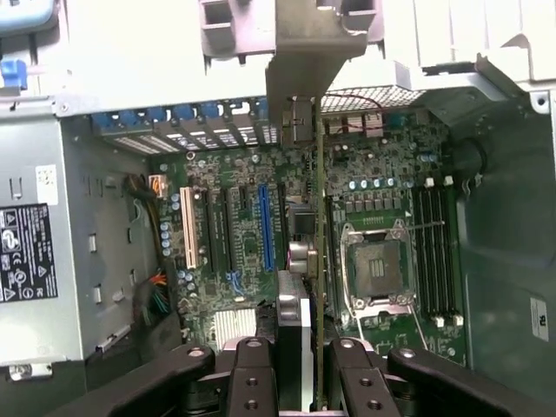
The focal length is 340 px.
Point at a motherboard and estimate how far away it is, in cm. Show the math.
Pixel: (238, 208)
Opposite edges: (166, 256), (456, 236)
Span in the image = √((456 − 166)² + (256 − 236)²) = 291 px
True span ≈ 31.6 cm
Depth = focal length × true span ÷ span in the image = 340 × 31.6 ÷ 291 = 36.9 cm
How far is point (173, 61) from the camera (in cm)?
39.0
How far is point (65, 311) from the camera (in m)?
0.23
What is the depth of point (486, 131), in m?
0.30
